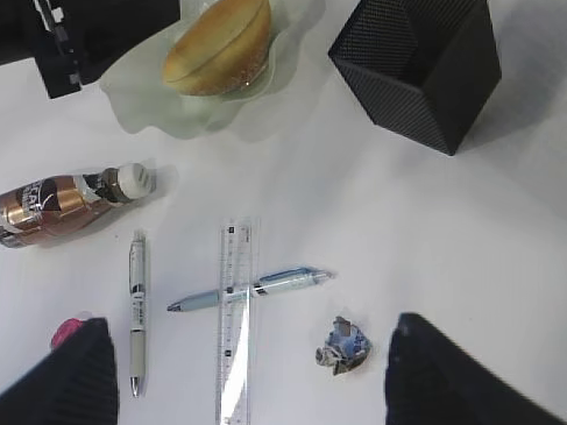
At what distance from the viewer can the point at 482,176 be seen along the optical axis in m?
0.422

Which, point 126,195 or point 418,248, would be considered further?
point 126,195

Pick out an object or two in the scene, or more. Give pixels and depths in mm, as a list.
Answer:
- ruler (236,325): 464 mm
- desk (530,281): 387 mm
- small crumpled paper (346,342): 414 mm
- coffee (63,206): 541 mm

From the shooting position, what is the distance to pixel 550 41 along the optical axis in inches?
17.05

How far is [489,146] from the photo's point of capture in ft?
1.401

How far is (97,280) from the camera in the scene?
1.806 ft

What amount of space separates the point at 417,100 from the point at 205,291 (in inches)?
9.47

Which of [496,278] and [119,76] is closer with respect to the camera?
[496,278]

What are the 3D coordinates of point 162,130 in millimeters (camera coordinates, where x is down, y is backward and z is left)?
(-83, -574, 123)

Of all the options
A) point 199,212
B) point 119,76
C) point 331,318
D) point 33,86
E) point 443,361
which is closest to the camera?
point 443,361

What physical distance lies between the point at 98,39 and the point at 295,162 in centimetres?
20.8

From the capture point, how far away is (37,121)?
26.39 inches

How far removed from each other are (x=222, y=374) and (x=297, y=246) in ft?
0.391

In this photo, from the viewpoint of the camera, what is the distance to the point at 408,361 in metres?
0.106

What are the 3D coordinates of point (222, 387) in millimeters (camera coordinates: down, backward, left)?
(139, -455, 48)

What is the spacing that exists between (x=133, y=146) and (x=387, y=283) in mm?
307

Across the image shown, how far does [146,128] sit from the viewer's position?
1.921 feet

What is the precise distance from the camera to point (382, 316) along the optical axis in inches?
16.57
